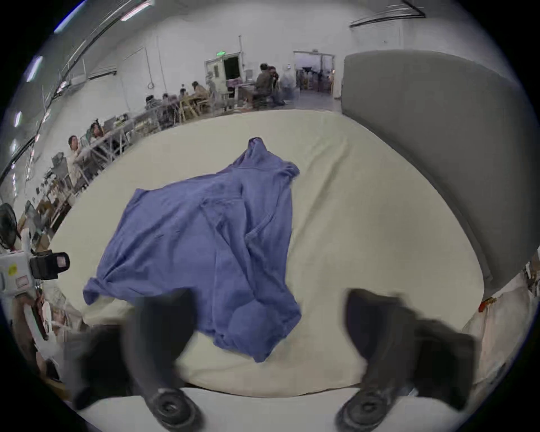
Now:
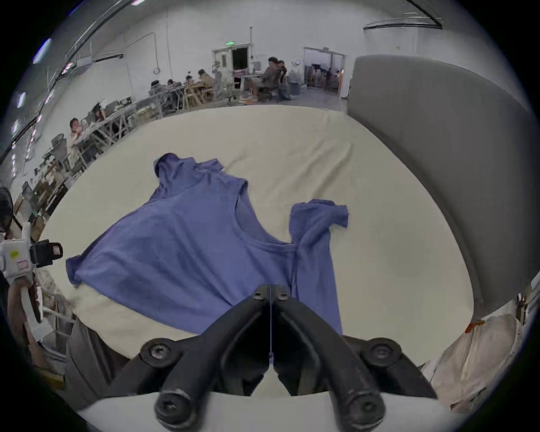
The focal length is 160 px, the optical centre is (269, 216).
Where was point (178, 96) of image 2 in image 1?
[174, 109]
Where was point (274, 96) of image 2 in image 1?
[269, 102]
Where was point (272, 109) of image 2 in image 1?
[268, 115]
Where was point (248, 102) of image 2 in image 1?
[244, 110]
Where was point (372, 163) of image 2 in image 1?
[370, 157]
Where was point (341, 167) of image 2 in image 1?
[340, 163]
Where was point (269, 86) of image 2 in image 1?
[263, 93]
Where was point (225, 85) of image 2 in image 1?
[220, 95]
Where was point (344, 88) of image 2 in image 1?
[336, 88]
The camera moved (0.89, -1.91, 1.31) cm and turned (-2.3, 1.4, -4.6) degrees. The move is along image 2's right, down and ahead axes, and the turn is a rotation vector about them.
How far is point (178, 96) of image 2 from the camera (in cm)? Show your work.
In image 1: (174, 109)
Lens distortion: too large to triangulate
Depth ≈ 335.7 cm
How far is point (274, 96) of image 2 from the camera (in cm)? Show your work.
In image 1: (269, 102)
Lens distortion: too large to triangulate
Depth ≈ 356.1 cm
